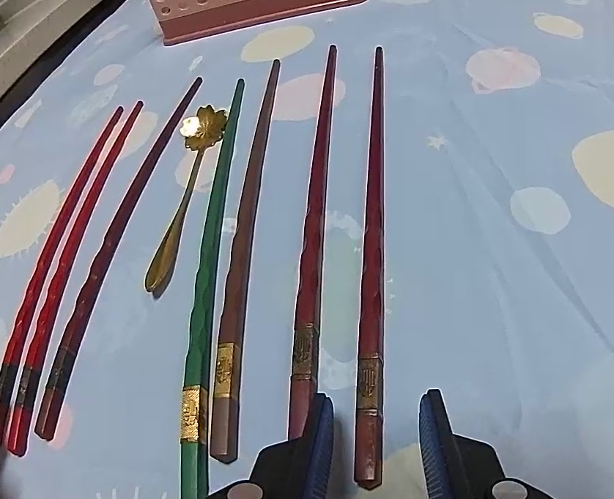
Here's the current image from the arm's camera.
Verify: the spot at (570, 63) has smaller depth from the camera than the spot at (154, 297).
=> no
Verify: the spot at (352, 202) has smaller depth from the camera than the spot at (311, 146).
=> yes
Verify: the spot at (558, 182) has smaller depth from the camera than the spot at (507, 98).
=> yes
